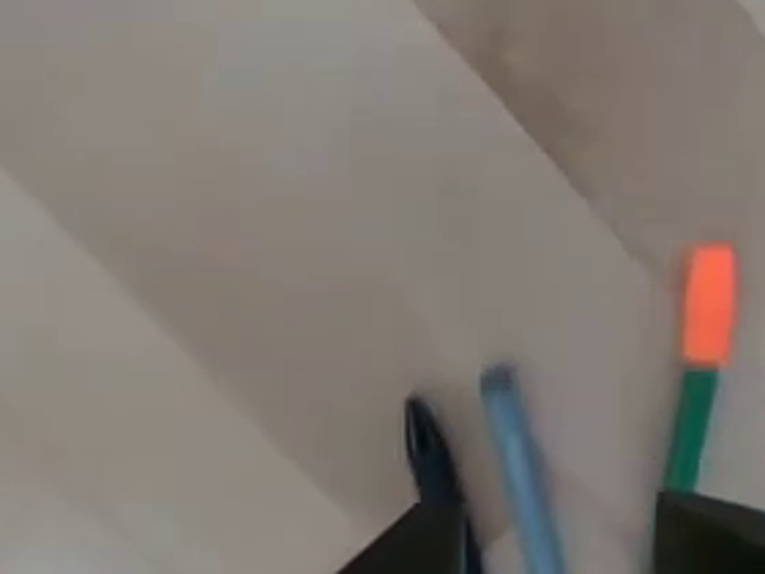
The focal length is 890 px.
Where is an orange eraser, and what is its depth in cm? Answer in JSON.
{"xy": [708, 304], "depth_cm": 19.3}
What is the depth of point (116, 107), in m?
0.196
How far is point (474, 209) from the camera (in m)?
0.196
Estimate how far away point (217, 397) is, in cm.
21.5
